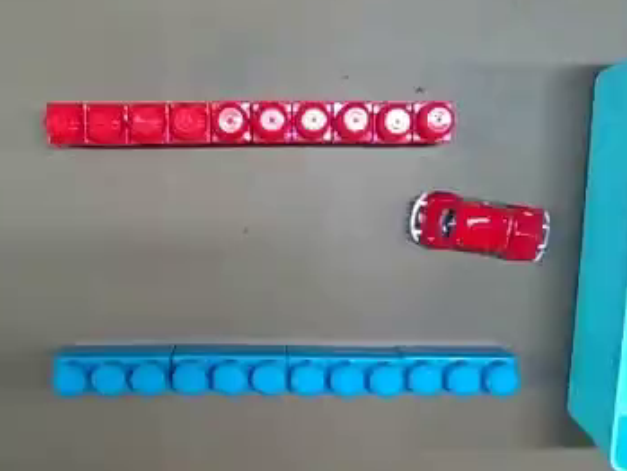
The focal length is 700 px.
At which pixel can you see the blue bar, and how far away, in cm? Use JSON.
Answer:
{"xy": [286, 376], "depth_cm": 56.3}

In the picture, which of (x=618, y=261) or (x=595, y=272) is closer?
(x=618, y=261)

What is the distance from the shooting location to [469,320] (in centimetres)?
60.8

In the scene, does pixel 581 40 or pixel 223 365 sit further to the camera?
pixel 581 40

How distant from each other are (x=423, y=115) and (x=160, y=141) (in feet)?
0.66

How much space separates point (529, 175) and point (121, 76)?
1.139ft

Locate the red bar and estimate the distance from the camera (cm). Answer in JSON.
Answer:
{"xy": [248, 123], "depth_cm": 53.5}

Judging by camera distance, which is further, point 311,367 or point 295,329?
point 295,329

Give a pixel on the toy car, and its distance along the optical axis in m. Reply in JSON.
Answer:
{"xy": [480, 227], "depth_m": 0.572}

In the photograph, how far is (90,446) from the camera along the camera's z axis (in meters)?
0.59

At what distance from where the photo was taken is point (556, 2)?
0.59 metres

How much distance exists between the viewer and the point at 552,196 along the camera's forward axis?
603 mm

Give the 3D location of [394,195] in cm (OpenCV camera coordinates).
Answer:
(6.7, -3.3, 59.3)

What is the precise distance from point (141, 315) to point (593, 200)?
39.0cm

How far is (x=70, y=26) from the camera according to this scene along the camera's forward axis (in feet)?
1.84

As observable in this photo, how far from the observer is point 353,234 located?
593 mm

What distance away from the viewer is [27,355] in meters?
0.58

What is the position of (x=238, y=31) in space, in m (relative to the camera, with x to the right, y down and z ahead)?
(-0.061, -0.163, 0.571)

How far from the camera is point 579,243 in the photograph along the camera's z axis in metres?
0.61

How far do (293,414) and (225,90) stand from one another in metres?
0.28
